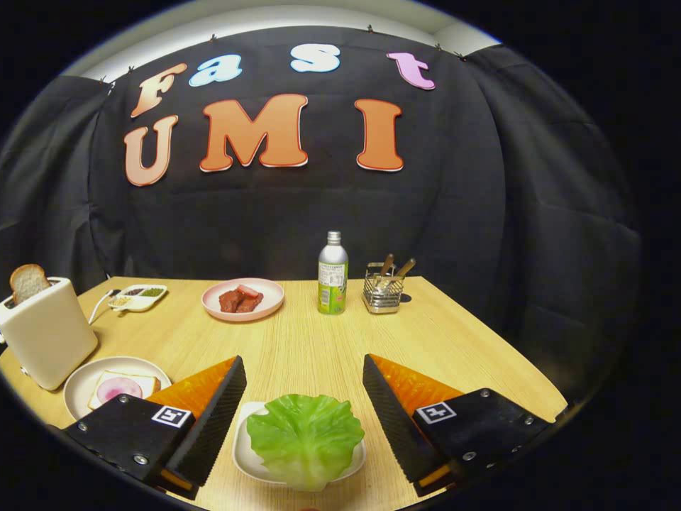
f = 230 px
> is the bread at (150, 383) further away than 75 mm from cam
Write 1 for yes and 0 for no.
1
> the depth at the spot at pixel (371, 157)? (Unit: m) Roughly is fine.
0.68 m
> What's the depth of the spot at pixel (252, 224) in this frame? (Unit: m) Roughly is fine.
0.71 m
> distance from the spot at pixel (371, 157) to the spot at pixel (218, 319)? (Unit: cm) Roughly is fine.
68 cm
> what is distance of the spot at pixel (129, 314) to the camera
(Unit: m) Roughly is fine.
0.37 m
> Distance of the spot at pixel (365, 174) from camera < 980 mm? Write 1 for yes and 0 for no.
1
